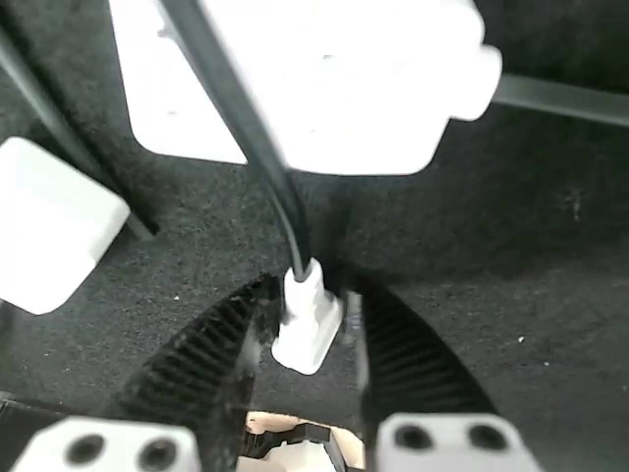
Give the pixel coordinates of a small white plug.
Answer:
(308, 333)

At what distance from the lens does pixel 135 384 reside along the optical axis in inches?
3.46

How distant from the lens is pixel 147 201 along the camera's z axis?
0.112m

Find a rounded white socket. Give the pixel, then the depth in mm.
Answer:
(324,88), 66 mm

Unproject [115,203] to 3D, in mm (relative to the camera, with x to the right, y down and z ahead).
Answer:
(-45, -6, 104)

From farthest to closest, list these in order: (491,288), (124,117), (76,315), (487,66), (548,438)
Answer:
(548,438) > (76,315) > (491,288) > (124,117) > (487,66)

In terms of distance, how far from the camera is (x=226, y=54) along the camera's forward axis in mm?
62

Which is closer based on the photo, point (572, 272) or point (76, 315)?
point (572, 272)

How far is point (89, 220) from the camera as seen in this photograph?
0.329 ft

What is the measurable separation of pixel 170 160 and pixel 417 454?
0.077 m

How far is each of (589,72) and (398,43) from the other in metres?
0.038

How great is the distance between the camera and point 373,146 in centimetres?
7.3

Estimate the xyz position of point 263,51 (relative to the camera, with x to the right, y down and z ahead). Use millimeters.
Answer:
(-6, -25, 62)

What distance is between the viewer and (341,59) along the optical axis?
0.063m

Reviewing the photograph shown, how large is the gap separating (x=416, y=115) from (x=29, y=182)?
0.079m

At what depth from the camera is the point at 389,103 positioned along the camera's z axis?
68 millimetres

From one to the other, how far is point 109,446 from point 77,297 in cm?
9.0

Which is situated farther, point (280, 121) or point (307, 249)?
point (307, 249)

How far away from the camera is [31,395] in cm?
22.4
